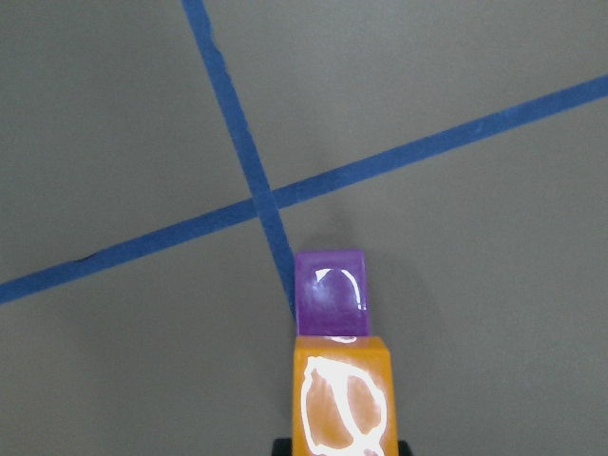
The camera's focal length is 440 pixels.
Q: For this image, determine the depth of the spot at pixel 155,71.
A: 218 mm
Q: Checking: how far is the spot at pixel 258,187 from my camera right now?
A: 217 mm
Q: Q: distance between the spot at pixel 155,71 and the spot at pixel 258,187?
A: 77 mm
Q: From where this photo was taken, how far away is the spot at pixel 148,418?
A: 221 mm
Q: Kindly provide the distance between the spot at pixel 243,47 and the spot at pixel 289,165.
A: 62 mm
